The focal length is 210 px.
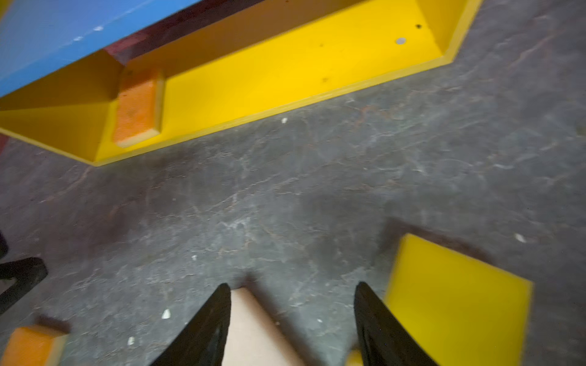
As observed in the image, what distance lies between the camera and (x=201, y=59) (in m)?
0.323

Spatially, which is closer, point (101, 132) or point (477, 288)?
point (477, 288)

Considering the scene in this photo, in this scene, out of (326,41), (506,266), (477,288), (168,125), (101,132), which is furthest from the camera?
(101,132)

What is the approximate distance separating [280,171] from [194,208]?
0.381ft

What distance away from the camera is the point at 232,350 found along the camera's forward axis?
0.164 meters

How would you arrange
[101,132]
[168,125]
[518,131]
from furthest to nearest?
[101,132], [168,125], [518,131]

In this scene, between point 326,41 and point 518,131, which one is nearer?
point 518,131

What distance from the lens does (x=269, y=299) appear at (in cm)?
19.3

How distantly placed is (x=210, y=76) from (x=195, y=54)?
0.211 feet

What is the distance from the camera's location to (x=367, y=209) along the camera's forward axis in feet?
0.633

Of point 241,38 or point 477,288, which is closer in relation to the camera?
point 477,288

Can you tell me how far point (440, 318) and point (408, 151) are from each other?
12.9cm

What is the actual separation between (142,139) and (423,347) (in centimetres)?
37.2

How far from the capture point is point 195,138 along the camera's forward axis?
0.953 feet

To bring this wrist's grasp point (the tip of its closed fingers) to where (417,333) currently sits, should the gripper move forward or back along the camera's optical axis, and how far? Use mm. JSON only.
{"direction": "forward", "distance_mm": 38}

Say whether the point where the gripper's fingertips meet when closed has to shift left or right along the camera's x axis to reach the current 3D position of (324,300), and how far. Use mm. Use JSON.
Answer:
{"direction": "right", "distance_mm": 32}

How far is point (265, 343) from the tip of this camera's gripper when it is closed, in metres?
0.096

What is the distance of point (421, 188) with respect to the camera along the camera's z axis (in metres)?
0.185

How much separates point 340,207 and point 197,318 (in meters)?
0.154

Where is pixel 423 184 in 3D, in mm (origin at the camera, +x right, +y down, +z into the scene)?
(122, 6, 186)

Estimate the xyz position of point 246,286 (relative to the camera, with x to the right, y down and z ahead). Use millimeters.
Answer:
(-42, 100, 203)

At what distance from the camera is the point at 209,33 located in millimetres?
340

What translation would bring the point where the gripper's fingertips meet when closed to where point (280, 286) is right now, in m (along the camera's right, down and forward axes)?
(-0.007, 0.046, 0.100)

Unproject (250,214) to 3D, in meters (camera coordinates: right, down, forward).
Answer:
(-0.043, 0.038, 0.227)

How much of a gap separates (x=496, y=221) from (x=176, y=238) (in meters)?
0.312

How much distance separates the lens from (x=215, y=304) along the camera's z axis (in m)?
0.079

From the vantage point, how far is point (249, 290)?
7.92 inches
